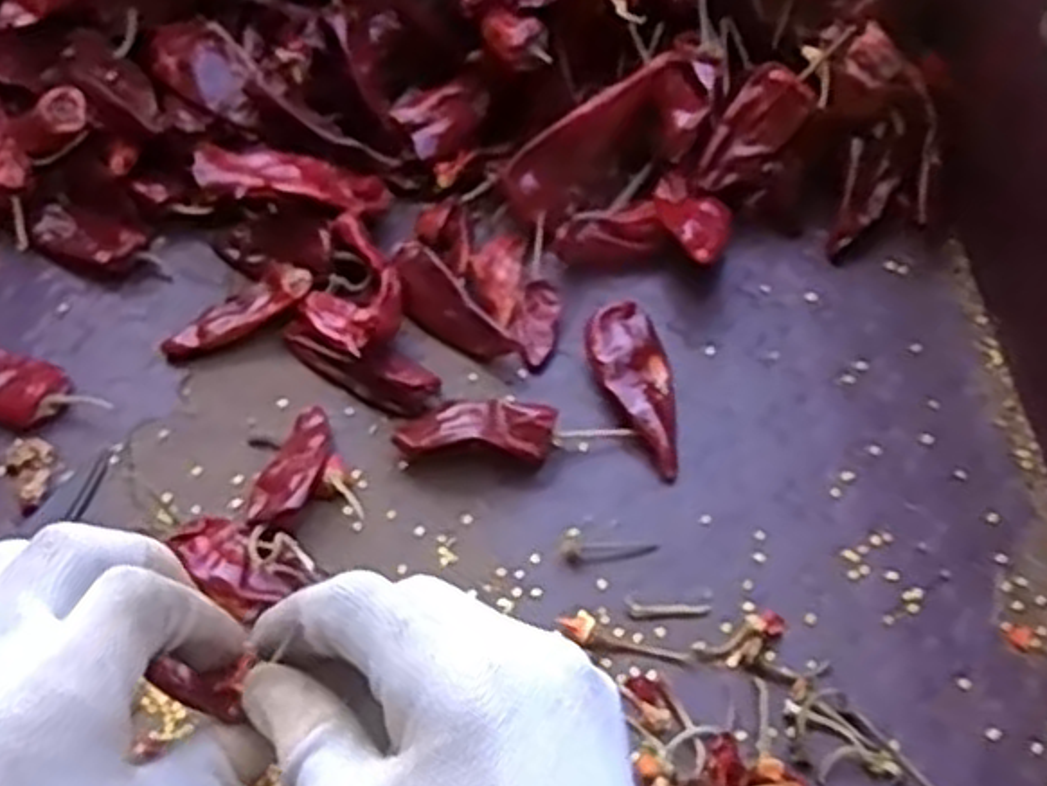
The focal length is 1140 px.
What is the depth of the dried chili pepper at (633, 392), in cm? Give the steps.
Opposite edges: (599, 309), (676, 478)
True size ≈ 7.9 cm
Size in the image = sqrt((676 - 599)^2 + (478 - 309)^2) = 186 px
Distance = focal length * true size / size in the image = 1140 * 7.9 / 186 = 48.4 cm
